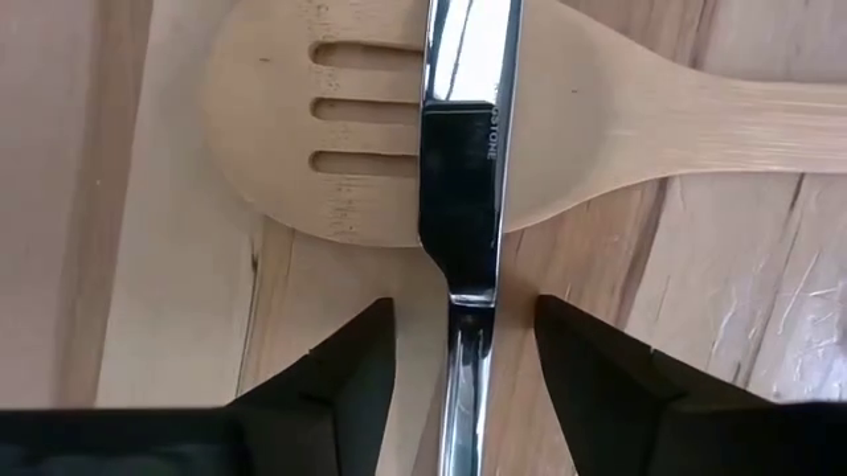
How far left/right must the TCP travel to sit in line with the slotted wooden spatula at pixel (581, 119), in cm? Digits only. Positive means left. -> -2.1
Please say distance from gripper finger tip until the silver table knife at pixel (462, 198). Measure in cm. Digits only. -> 3.7
